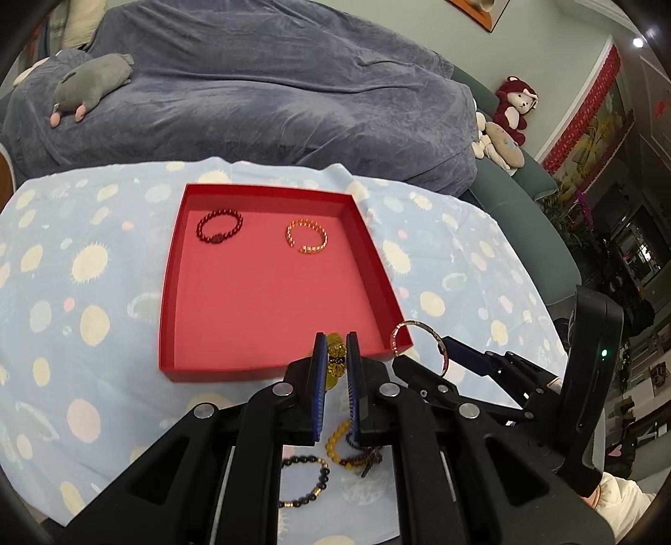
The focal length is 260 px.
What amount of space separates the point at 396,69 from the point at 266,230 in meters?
1.324

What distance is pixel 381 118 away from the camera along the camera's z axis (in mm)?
955

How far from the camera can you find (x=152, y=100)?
0.573 meters

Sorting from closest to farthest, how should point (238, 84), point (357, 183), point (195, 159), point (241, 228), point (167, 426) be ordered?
point (167, 426)
point (241, 228)
point (357, 183)
point (195, 159)
point (238, 84)

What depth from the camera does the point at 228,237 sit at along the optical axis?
0.314 meters

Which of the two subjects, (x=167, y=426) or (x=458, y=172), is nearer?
(x=167, y=426)

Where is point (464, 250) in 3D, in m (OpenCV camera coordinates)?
(0.271, -0.048, 0.499)

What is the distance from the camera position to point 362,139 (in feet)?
2.887

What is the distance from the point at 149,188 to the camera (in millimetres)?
315

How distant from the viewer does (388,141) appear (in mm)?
921

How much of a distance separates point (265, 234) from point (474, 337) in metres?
0.351

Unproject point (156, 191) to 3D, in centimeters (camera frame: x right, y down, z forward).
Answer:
(-28.0, -12.6, 31.7)

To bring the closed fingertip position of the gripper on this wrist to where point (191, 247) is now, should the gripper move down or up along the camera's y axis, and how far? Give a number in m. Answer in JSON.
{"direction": "up", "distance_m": 0.067}

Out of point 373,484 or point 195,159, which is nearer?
point 373,484

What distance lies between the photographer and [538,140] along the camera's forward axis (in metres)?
1.481

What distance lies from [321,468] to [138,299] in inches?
10.14

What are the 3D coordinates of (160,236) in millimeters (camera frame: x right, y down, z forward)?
(-228, -47, 277)

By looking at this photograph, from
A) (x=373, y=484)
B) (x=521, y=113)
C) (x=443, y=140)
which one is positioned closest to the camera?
(x=373, y=484)

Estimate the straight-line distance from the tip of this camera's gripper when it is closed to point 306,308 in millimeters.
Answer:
168

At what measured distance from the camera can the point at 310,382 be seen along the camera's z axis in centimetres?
8.3

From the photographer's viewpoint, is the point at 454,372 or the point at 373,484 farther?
the point at 454,372

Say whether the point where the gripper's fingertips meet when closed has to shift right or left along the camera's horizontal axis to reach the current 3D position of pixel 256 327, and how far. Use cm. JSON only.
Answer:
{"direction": "left", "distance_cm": 8.4}

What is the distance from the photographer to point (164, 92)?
2.103 feet

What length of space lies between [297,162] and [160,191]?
619mm

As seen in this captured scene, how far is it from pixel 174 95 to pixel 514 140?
2339 mm

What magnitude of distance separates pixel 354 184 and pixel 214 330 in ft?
1.138

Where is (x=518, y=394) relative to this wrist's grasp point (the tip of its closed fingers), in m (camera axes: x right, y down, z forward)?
(0.140, 0.059, 0.014)
